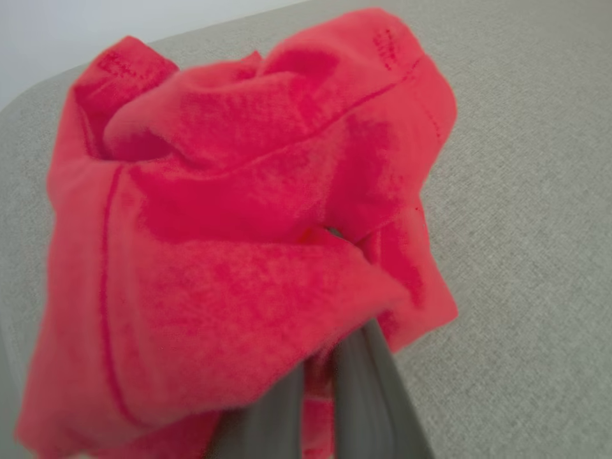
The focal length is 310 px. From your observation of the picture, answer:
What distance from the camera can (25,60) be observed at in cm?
16.7

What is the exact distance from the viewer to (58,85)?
151mm

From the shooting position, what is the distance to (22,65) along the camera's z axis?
166mm

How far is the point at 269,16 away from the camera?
166 millimetres

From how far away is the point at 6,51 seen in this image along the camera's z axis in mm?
176

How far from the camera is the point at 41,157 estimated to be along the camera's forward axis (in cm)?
13.5

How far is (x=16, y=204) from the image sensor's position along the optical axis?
12.9cm

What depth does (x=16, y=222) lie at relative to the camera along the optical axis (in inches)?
4.97

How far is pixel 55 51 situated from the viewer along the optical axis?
0.17 metres
